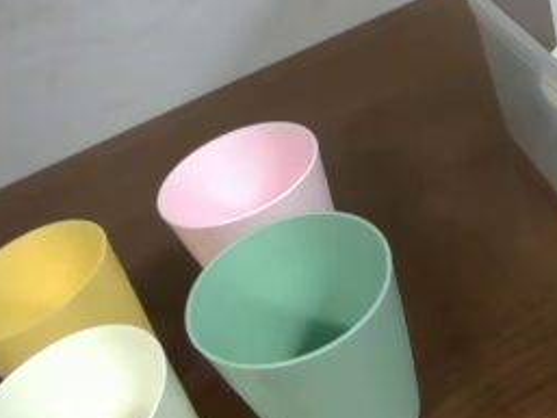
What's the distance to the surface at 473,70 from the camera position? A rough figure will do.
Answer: 49 centimeters
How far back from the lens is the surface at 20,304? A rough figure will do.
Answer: 35 centimeters
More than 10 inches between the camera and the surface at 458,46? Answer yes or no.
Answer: Yes
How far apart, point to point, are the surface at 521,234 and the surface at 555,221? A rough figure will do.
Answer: 2 centimeters
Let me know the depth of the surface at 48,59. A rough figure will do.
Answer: 59 centimeters
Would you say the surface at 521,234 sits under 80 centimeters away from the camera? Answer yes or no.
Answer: Yes
